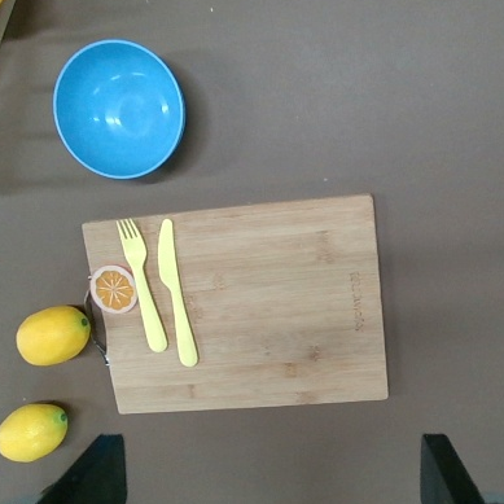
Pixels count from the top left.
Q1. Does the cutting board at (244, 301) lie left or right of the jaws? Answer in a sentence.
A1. With the gripper as reference, the cutting board sits to the left.

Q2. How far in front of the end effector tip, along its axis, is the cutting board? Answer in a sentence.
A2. The forward offset of the cutting board from the gripper's fingertips along the approach axis is 41.1 cm.

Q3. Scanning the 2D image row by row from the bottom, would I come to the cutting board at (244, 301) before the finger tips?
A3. No.

